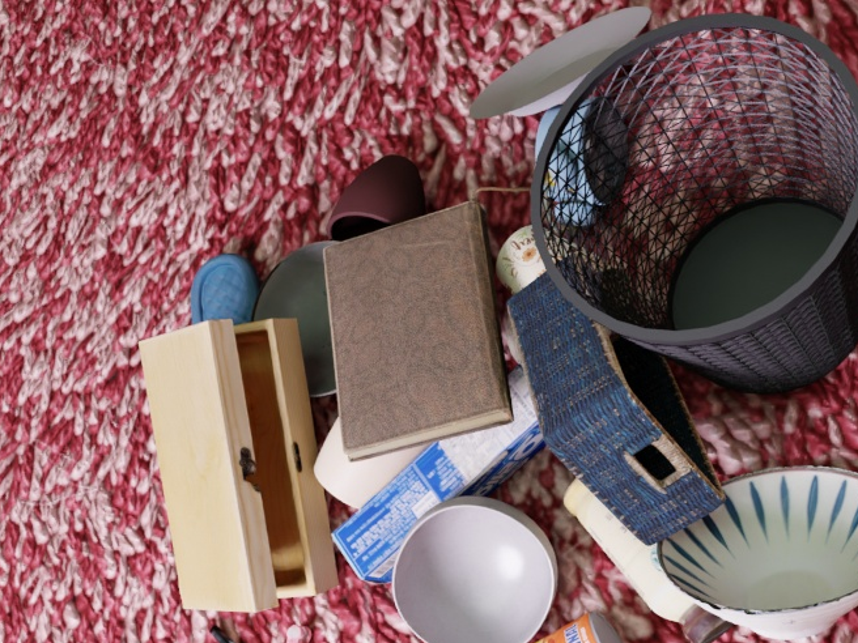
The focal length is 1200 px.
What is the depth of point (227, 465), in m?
1.000
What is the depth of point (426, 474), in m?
1.001
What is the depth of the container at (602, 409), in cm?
89.8
